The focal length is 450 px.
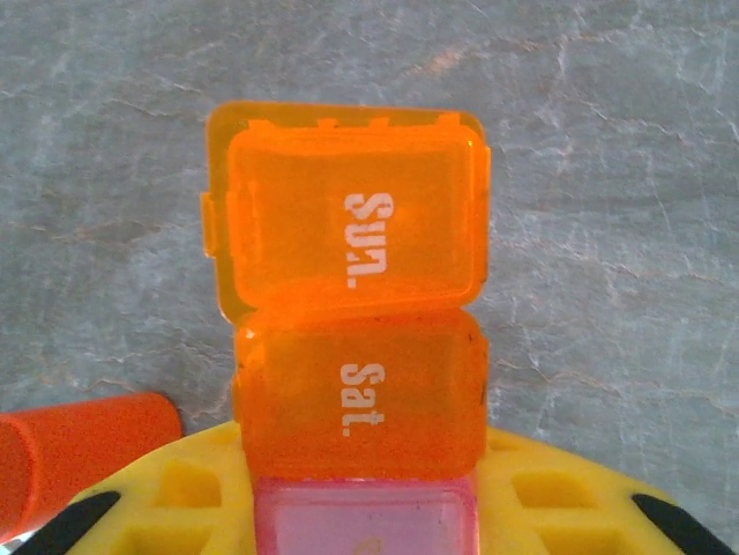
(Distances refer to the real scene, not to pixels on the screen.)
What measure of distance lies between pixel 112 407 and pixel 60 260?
145 millimetres

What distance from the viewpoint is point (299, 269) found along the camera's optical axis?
6.9 cm

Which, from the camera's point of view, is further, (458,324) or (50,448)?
(50,448)

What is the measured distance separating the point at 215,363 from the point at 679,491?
0.239m

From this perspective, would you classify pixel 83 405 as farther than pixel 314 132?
Yes

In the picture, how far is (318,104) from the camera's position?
27.2cm

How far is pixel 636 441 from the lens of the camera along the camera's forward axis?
195 mm

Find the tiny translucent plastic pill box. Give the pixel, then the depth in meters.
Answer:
(352, 337), 0.069 meters

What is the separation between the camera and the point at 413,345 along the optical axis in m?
0.069

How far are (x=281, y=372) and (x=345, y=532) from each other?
2.9 centimetres

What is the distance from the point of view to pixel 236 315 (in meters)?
0.071

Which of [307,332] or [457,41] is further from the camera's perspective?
[457,41]

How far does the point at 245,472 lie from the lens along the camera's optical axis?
0.225 ft

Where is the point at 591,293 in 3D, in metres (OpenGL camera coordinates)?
(0.102, -0.009, -0.210)

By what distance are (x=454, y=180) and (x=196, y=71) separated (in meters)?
0.302

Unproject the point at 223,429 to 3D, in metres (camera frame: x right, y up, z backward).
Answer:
(-0.028, -0.028, -0.082)

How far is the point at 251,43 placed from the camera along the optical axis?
296 millimetres

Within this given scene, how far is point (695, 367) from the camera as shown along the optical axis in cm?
19.3
